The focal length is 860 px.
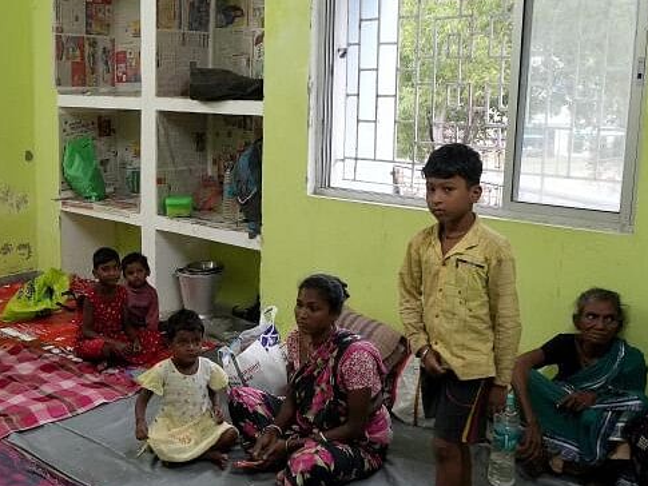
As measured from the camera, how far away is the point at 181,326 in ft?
10.4

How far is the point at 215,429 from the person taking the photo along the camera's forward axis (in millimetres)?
3367

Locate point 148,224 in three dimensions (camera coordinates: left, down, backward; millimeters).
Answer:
(1085, -111, -5199)

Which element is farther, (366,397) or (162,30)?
(162,30)

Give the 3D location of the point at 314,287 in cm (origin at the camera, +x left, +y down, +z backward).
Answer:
(4, 16, -311)

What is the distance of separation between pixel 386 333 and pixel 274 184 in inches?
39.8

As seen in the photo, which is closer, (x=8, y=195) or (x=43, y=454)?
(x=43, y=454)

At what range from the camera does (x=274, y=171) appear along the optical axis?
4507 mm

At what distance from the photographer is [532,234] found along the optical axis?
12.2 ft

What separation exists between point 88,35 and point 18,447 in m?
3.31

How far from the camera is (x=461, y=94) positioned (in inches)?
158

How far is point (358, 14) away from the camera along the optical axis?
169 inches

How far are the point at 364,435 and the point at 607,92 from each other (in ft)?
5.41

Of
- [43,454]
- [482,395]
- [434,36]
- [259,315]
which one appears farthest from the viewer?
[259,315]

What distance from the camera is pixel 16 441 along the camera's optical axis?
11.2 feet

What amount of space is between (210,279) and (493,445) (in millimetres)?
2318

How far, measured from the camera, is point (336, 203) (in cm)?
430

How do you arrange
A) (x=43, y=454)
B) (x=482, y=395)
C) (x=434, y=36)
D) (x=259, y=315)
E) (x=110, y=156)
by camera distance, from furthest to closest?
(x=110, y=156) > (x=259, y=315) > (x=434, y=36) > (x=43, y=454) > (x=482, y=395)

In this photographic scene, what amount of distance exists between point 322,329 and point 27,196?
347 cm

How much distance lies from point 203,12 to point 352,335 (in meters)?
2.76

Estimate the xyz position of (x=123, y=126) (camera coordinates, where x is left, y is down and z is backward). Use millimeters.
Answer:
(1418, -825, -5924)

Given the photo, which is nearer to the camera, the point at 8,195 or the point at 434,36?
the point at 434,36

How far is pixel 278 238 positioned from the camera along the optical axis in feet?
15.0
